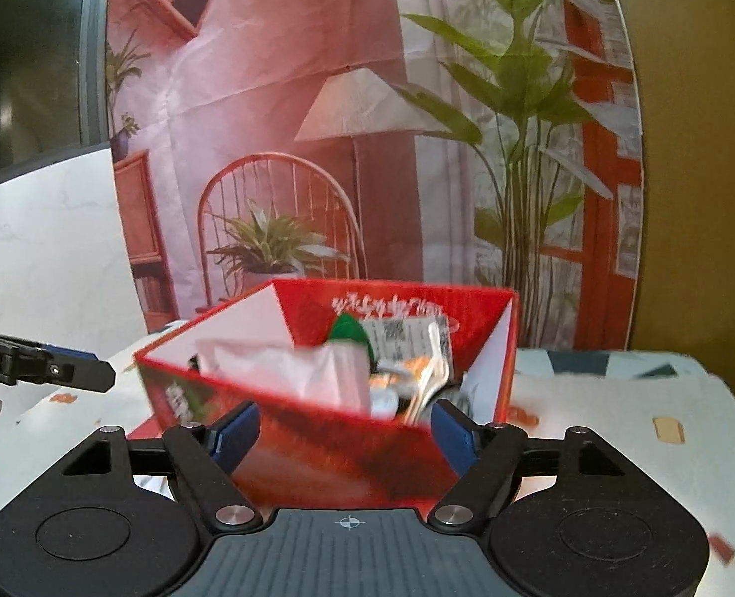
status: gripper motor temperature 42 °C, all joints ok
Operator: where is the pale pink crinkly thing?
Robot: in the red box
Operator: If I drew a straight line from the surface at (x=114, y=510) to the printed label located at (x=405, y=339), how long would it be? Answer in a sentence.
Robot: They're about 37.8 centimeters apart.
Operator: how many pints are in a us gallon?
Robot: there are 8 pints in a us gallon.
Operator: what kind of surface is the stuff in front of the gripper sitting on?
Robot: it's on a whitish surface with scattered colored patches.
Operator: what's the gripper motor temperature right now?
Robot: 42 °c
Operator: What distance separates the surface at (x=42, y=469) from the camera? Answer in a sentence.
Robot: I'd say 28.1 centimeters.
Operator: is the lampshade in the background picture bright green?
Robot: no, the lampshade is a pale whitish pink.
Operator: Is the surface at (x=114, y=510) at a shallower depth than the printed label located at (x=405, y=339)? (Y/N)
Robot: Y.
